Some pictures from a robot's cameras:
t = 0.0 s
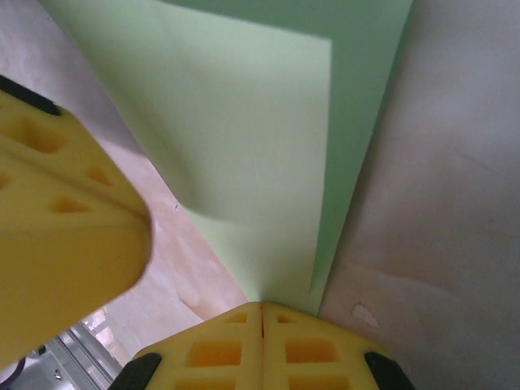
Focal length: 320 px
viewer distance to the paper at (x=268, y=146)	6.5 centimeters.
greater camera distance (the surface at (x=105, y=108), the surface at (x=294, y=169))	The surface at (x=105, y=108).
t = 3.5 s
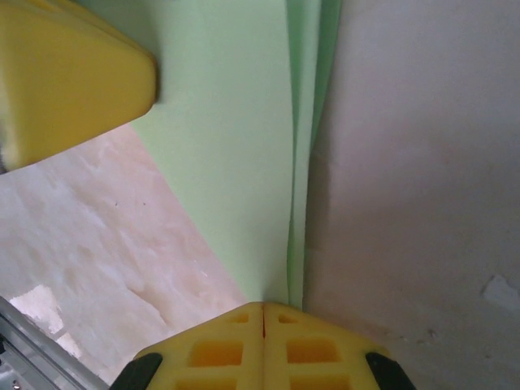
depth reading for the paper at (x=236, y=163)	8.4 centimeters.
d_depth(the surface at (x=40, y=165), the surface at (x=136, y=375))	8.6 centimeters.
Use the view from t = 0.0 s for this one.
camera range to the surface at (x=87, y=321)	19.8 centimeters.
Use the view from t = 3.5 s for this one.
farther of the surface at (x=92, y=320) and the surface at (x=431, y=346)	The surface at (x=92, y=320).
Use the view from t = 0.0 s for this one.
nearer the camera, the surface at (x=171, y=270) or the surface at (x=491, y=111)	The surface at (x=491, y=111).
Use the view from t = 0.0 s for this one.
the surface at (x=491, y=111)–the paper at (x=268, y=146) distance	3.8 centimeters.
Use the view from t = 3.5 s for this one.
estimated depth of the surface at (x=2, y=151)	6.7 centimeters.
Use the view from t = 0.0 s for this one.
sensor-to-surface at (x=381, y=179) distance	6.2 centimeters.
